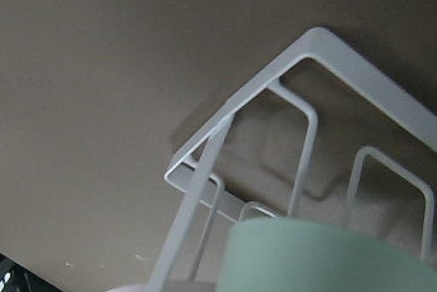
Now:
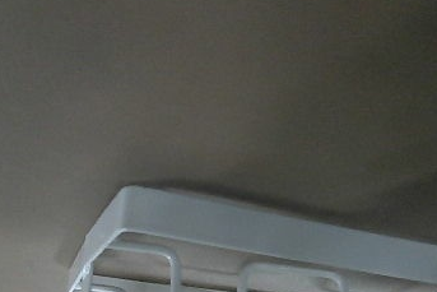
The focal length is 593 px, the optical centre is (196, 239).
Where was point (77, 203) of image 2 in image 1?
[250, 50]
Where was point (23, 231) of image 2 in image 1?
[174, 83]
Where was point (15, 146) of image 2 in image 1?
out of view
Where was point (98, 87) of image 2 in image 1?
out of view
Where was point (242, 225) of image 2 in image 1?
[388, 94]
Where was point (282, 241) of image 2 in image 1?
[412, 120]
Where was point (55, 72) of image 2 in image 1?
out of view
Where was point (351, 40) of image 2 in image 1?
out of view
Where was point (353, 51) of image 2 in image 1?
out of view
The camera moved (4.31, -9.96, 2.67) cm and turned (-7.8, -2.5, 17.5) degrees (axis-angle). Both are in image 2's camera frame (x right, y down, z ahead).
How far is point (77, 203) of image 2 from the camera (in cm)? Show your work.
Match in image 1: (250, 50)
Lens distortion: small
With the camera's turn undone = (250, 50) rotated by (7.8, 2.5, -17.5) degrees = (204, -55)
Parallax in y = -55 - 203 = -258 px
Pixels from centre = -55 - 239 = -294 px
Depth = (focal length * move down - pixels from centre * move ahead) / parallax = (593 * (-9.96) - (-294) * 2.67) / (-258) = (-5906.28 - (-784.98)) / (-258) = -5121.3 / (-258) = 19.9 cm
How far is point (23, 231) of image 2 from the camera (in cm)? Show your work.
Match in image 1: (174, 83)
Lens distortion: small
With the camera's turn undone = (174, 83) rotated by (7.8, 2.5, -17.5) degrees = (139, 5)
Parallax in y = 5 - 231 = -226 px
Pixels from centre = 5 - 239 = -234 px
Depth = (focal length * move down - pixels from centre * move ahead) / parallax = (593 * (-9.96) - (-234) * 2.67) / (-226) = (-5906.28 - (-624.78)) / (-226) = -5281.5 / (-226) = 23.4 cm
